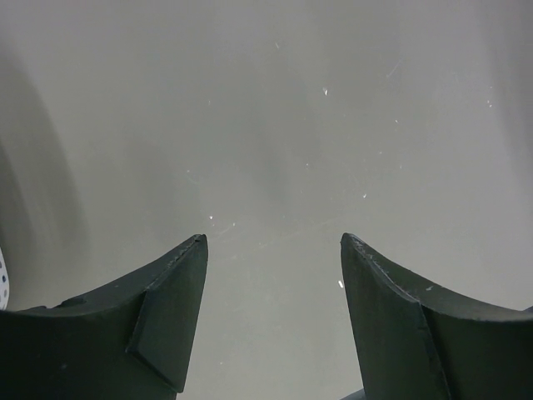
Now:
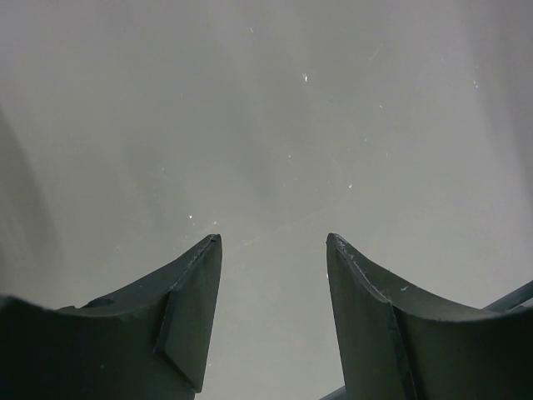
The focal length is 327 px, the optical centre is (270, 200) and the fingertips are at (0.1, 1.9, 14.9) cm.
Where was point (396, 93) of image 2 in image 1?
[412, 109]
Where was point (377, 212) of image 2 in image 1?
[391, 223]
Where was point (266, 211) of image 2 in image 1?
[282, 216]
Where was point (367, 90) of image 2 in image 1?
[383, 105]
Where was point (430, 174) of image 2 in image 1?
[445, 189]
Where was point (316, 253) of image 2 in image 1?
[329, 259]
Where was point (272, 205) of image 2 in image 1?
[287, 210]
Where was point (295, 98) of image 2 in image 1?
[313, 111]
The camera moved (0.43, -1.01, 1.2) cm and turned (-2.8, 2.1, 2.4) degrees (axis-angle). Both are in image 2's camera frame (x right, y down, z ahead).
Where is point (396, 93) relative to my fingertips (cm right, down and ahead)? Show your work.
In image 1: (412, 109)
Lens distortion: small
With the camera's turn undone = (412, 109) rotated by (2.8, -2.1, -2.4) degrees = (396, 87)
Shift in y = 87 - 93 = -6 px, too small to triangulate
Estimated depth ≈ 30.6 cm
Right of the camera = (x - centre x) × depth / focal length = (396 - 270) × 30.6 / 327 = 11.8 cm
Down from the camera = (y - centre y) × depth / focal length = (93 - 200) × 30.6 / 327 = -10.0 cm
Offset = (right, down, depth) - fingertips = (11.8, -10.0, 30.6) - (0.1, 1.9, 14.9) = (11.7, -11.9, 15.7) cm
Between the fingers? no
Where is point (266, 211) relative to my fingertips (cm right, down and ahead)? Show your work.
In image 1: (282, 216)
Lens distortion: small
With the camera's turn undone = (282, 216) rotated by (2.8, -2.1, -2.4) degrees = (270, 200)
Shift in y = 200 - 211 = -11 px
Pixels from centre = 200 - 200 = 0 px
Depth = (focal length × move down - pixels from centre × move ahead) / shift = (327 × (-1.01) - 0 × 1.2) / (-11) = (-330.27 - 0) / (-11) = -330.27 / (-11) = 30.0 cm
Right of the camera = (x - centre x) × depth / focal length = (266 - 270) × 30.0 / 327 = -0.4 cm
Down from the camera = (y - centre y) × depth / focal length = (211 - 200) × 30.0 / 327 = 1.0 cm
Offset = (right, down, depth) - fingertips = (-0.4, 1.0, 30.0) - (0.1, 1.9, 14.9) = (-0.5, -0.9, 15.1) cm
Between the fingers? no
